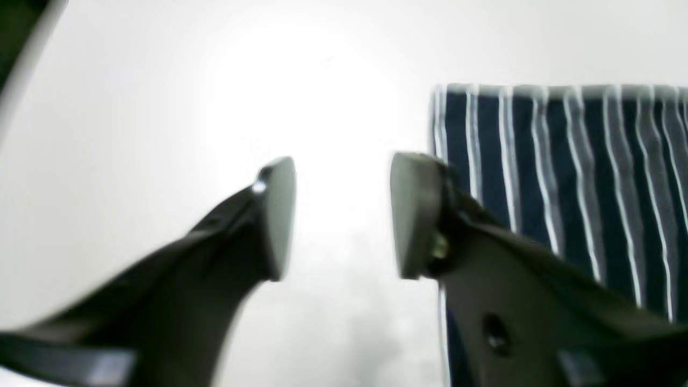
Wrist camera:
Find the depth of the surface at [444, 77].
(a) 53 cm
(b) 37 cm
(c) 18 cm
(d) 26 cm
(d)
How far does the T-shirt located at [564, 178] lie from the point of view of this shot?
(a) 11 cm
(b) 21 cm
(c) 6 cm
(b)
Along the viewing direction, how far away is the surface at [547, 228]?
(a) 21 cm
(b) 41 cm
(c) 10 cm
(a)
